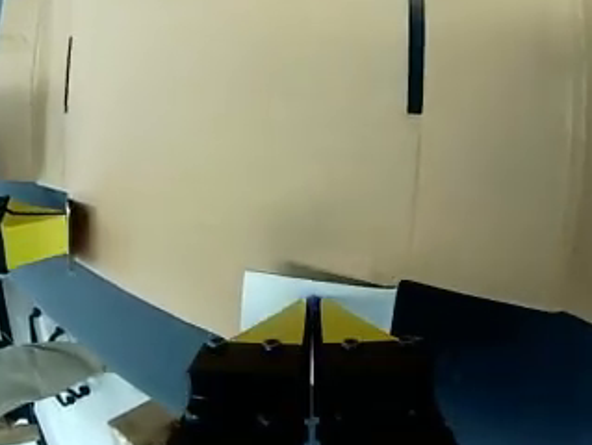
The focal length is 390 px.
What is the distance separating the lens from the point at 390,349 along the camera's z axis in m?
0.08

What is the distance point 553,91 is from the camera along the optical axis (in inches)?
3.02

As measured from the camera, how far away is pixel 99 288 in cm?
19.3

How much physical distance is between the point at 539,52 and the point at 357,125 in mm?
54

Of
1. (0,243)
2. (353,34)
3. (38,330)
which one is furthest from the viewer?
(38,330)

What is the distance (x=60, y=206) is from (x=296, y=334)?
18.7 centimetres

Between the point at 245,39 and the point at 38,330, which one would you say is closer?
the point at 245,39

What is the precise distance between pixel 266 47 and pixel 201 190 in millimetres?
56

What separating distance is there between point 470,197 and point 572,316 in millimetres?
45

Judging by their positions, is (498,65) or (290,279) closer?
(498,65)

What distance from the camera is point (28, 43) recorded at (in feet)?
0.68

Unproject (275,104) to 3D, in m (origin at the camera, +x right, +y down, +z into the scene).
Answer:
(-0.007, -0.037, 0.120)

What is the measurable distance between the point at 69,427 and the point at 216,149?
323.3cm

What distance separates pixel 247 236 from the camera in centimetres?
13.2

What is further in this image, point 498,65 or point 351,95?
point 351,95

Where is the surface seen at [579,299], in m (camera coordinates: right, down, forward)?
(0.073, 0.023, 0.081)

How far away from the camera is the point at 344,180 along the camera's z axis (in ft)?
0.36

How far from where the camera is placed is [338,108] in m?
0.11

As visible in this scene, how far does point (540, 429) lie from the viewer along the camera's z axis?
9.0cm

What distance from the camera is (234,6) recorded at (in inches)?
4.83

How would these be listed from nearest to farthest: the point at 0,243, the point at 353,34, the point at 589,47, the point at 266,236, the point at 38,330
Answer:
the point at 589,47 → the point at 353,34 → the point at 266,236 → the point at 0,243 → the point at 38,330

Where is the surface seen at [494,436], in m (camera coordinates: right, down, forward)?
(0.060, 0.070, 0.098)

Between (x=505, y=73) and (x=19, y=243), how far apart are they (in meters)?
0.22
